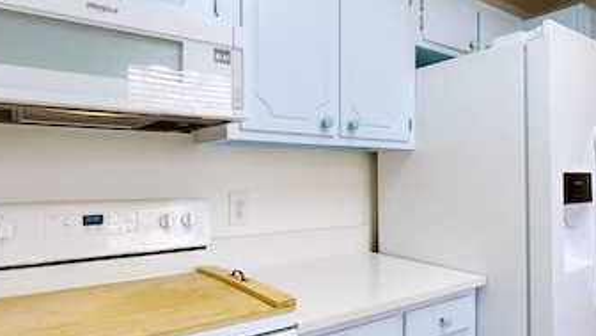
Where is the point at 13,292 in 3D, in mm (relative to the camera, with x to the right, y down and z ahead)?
(-773, 340, 1190)

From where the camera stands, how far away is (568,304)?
56.9 inches

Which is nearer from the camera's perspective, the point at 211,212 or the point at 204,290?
the point at 204,290

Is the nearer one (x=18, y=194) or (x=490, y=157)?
(x=18, y=194)

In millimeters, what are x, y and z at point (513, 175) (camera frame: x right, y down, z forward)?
(773, 26, 1485)

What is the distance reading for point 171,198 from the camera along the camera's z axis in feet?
4.96

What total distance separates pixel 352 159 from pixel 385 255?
1.59ft

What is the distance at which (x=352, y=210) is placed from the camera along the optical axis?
6.71 feet

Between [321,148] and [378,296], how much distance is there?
710 mm

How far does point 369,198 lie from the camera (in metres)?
2.11

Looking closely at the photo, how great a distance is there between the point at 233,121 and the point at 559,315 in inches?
50.1

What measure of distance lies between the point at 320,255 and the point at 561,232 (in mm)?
957

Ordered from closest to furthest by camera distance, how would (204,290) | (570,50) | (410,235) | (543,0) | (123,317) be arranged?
(123,317) < (204,290) < (570,50) < (410,235) < (543,0)

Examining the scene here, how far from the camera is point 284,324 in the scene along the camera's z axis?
3.55 feet

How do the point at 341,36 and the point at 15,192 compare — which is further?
the point at 341,36

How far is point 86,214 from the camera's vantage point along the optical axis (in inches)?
51.4

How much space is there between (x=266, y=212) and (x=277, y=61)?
25.3 inches

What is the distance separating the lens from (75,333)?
2.98ft

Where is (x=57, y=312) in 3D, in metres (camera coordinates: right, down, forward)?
(-0.58, 0.35, 1.06)

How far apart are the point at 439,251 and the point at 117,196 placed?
1.25 m

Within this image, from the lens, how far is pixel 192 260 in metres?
1.47

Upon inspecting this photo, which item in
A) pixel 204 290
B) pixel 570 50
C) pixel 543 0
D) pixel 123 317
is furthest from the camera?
pixel 543 0

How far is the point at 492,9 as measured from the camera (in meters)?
2.10
